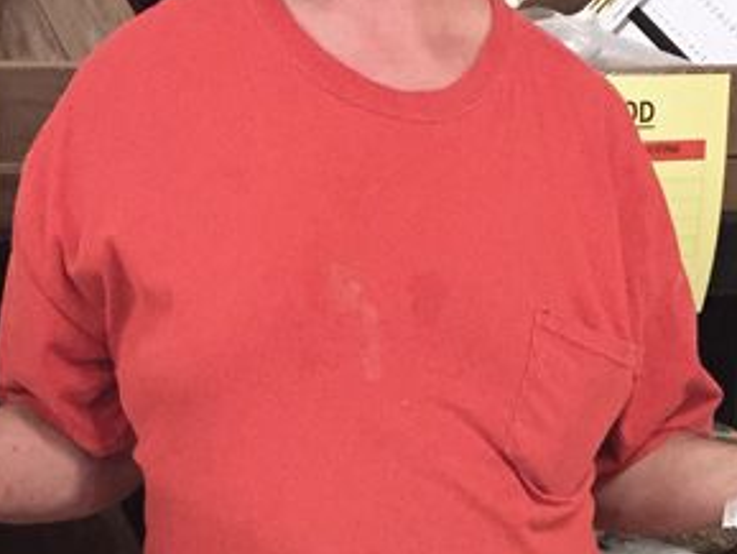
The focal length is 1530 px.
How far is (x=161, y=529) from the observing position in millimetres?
1062

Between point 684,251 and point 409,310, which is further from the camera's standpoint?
point 684,251

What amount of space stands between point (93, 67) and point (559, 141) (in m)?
0.33

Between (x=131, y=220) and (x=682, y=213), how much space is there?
47 cm

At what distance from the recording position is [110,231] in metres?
1.02

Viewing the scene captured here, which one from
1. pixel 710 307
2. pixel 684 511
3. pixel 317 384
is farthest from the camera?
pixel 710 307

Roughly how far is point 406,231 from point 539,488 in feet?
0.70

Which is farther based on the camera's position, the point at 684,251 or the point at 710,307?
the point at 710,307

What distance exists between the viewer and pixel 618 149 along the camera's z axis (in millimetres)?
1127

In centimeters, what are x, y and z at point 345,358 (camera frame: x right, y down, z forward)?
(-1, 5, 102)

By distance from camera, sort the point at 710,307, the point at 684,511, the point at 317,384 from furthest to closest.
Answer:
1. the point at 710,307
2. the point at 684,511
3. the point at 317,384

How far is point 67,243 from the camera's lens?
1049 mm

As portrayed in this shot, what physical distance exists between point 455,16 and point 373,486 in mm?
345

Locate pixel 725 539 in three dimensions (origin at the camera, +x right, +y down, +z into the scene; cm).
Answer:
(33, 24, 142)

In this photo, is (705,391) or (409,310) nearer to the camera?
(409,310)

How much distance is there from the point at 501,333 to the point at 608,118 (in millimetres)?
195

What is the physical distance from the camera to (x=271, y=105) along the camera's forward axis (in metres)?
1.04

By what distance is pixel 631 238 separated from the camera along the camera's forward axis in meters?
1.14

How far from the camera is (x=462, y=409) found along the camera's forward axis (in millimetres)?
1042

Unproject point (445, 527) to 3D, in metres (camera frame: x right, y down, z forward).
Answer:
(0.05, 0.17, 1.03)

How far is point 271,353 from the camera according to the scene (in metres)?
1.02

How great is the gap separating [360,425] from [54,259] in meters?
0.24

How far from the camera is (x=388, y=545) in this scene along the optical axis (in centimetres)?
102
